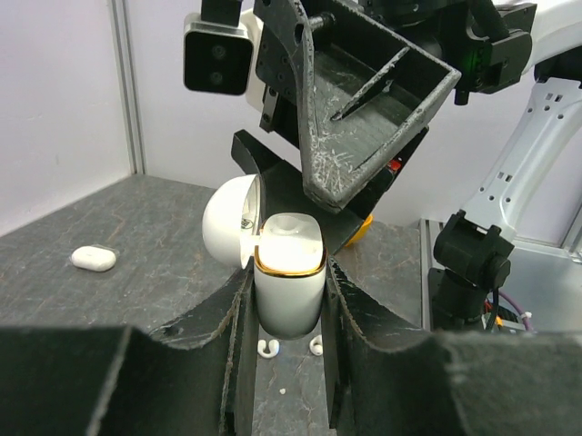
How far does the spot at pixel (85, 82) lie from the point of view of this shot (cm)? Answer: 74.6 cm.
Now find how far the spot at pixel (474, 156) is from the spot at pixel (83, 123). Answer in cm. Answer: 82.4 cm.
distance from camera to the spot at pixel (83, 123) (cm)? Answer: 76.2 cm.
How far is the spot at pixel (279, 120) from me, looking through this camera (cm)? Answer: 22.8 cm.
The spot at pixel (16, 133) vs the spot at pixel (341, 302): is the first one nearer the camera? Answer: No.
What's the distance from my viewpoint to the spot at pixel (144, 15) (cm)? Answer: 77.4 cm.
